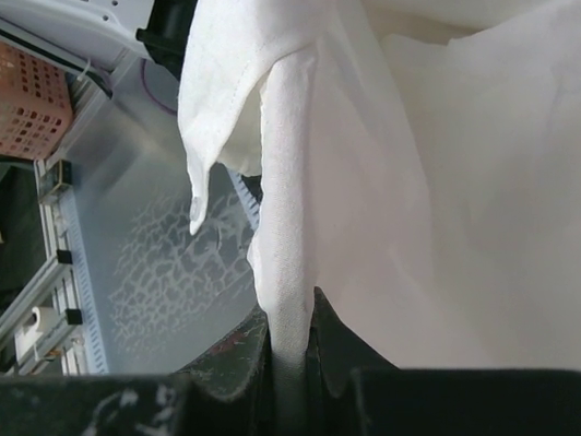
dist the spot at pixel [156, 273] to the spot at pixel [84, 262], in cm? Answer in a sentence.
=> My estimate is 21.0 cm.
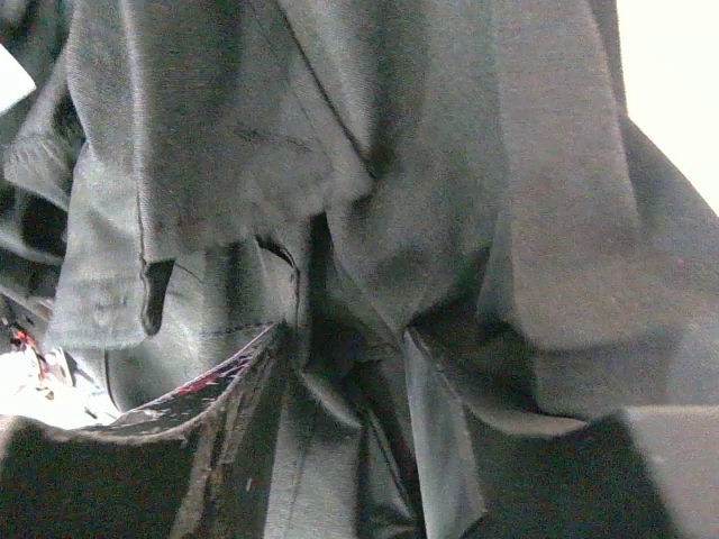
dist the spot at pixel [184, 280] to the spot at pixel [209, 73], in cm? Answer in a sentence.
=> My estimate is 7.1 cm.
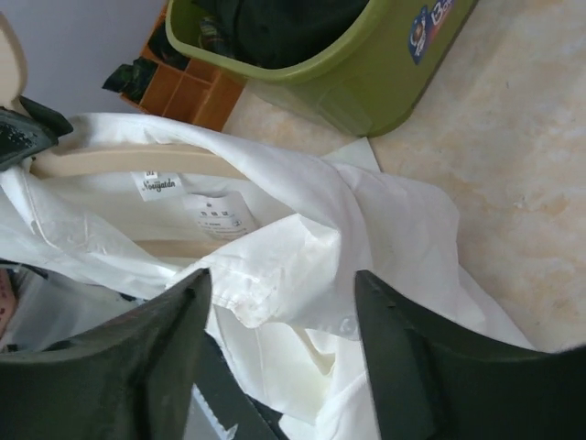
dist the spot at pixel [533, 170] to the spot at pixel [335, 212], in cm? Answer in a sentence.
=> My estimate is 24.8 cm.
